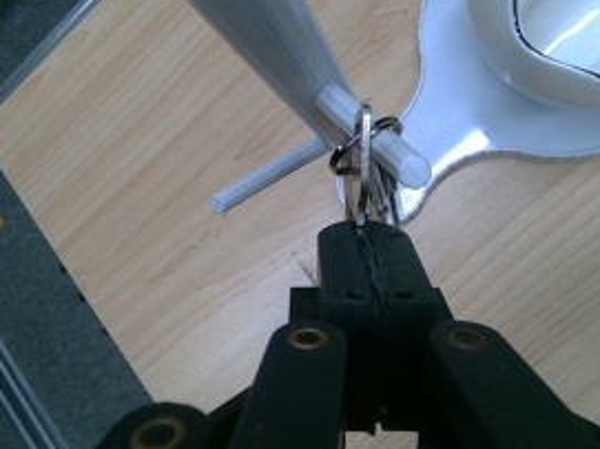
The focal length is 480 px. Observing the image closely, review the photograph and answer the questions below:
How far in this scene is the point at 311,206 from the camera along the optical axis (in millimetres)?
330

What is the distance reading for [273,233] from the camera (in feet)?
1.099

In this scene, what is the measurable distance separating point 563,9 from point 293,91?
0.816 feet

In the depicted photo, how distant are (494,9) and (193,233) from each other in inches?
9.31

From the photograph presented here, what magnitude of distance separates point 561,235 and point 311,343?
26.6cm

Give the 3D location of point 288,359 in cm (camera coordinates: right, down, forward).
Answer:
(-0.2, 1.9, 6.8)

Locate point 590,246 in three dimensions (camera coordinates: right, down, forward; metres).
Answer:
(0.174, 0.013, 0.283)

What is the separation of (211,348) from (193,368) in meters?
0.020

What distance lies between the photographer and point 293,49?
113 mm

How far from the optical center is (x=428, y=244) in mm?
308

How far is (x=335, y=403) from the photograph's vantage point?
0.059 meters

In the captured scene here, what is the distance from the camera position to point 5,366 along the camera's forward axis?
111.7 cm

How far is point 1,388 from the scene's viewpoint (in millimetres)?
1116

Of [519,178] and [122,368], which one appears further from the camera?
[122,368]

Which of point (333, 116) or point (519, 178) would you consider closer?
point (333, 116)

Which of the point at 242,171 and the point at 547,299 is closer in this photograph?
the point at 547,299

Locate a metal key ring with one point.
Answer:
[364, 153]

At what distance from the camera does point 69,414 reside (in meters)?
1.061
